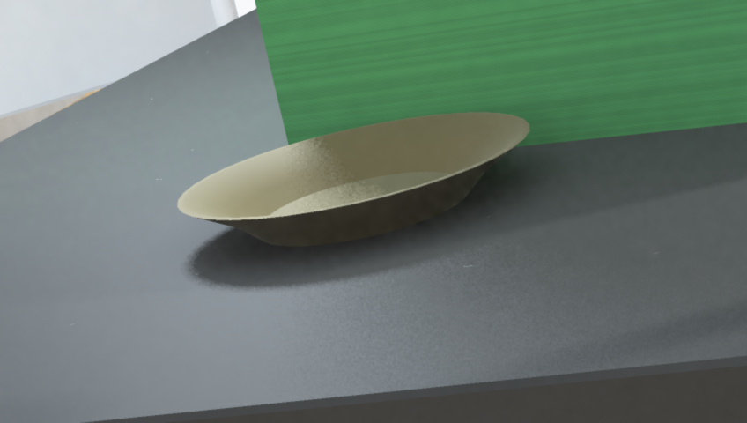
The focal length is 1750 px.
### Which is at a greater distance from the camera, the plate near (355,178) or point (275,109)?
point (275,109)

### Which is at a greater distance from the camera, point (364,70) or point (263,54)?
point (263,54)

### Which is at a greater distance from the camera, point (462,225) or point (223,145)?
point (223,145)

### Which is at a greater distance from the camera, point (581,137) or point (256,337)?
point (581,137)

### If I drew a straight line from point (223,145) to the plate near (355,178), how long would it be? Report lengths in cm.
18.8 cm

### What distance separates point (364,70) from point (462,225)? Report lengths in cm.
15.5 cm

